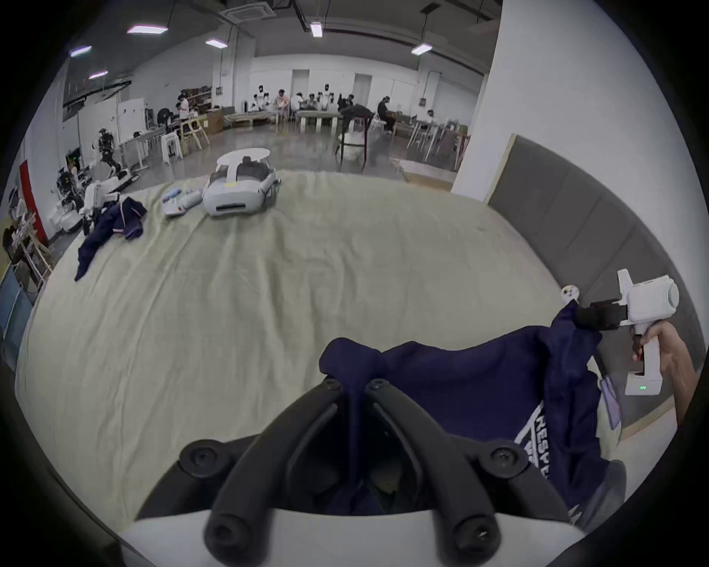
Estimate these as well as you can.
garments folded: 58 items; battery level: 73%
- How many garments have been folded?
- 58 items
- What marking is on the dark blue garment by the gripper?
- It has white printed lettering on it.
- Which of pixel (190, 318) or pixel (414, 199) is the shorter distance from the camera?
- Pixel (190, 318).
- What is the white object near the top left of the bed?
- It is a white virtual reality headset.
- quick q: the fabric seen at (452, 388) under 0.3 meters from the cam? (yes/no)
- Yes.
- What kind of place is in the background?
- It is a large indoor workspace with tables, chairs and people.
